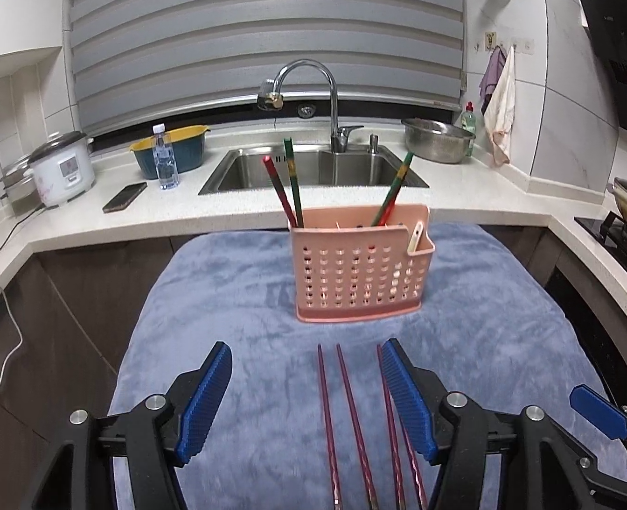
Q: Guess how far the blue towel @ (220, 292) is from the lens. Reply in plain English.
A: 44.6 centimeters.
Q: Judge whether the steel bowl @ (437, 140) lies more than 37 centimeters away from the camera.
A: yes
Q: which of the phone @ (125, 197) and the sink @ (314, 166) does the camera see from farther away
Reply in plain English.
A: The sink is further.
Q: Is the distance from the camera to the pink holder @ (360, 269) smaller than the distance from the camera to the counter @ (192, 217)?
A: yes
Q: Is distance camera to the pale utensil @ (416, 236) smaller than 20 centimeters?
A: no
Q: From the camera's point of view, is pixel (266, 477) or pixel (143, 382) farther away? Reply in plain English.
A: Pixel (143, 382), by depth.
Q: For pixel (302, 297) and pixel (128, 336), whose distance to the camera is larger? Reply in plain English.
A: Pixel (128, 336) lies farther out.
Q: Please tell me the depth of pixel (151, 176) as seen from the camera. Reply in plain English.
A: Approximately 76.1 centimeters.
